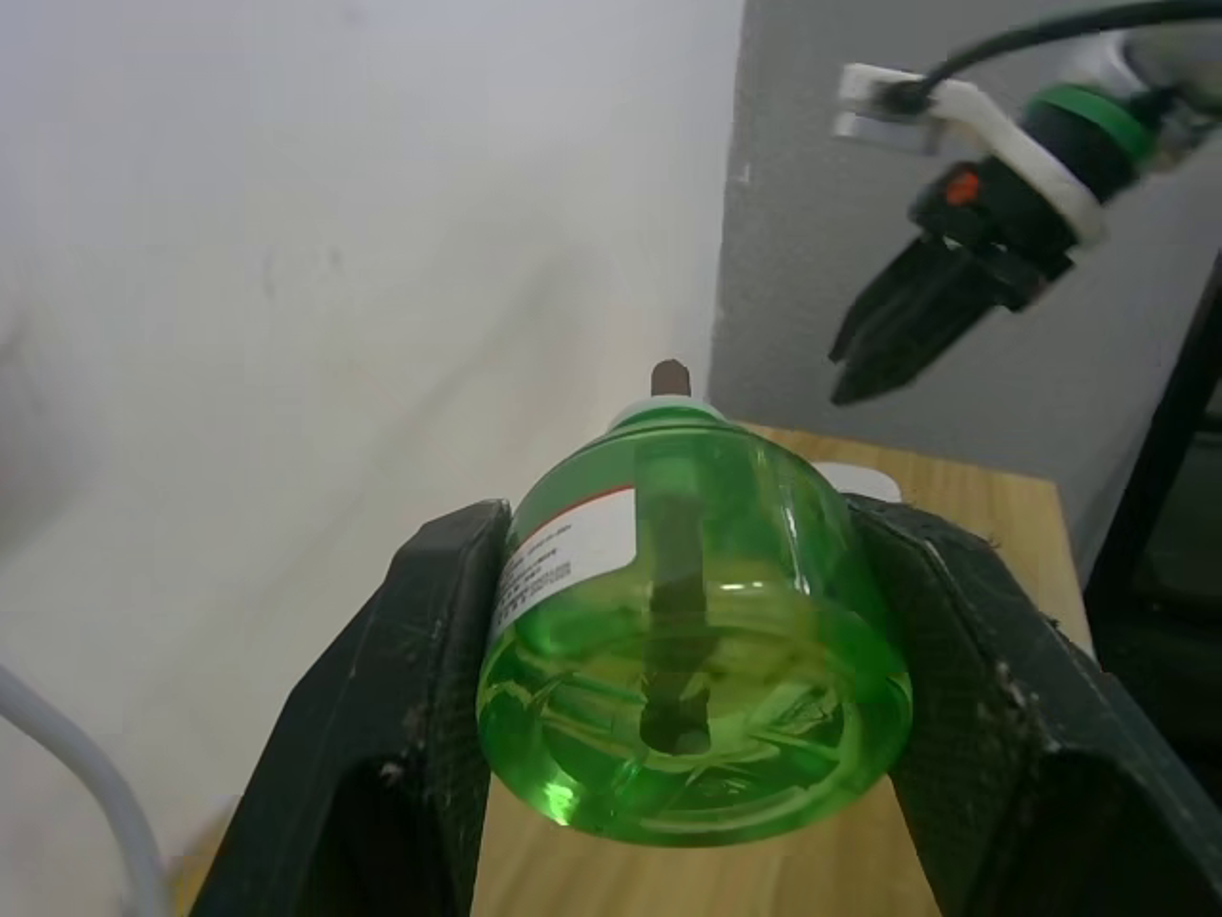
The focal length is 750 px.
Is the round green liquid bottle at column 694, row 679 small enough across to fit a 16mm opening? Answer yes or no.
Answer: no
What is the depth value of the round green liquid bottle at column 694, row 679, in millimetres?
Answer: 70mm
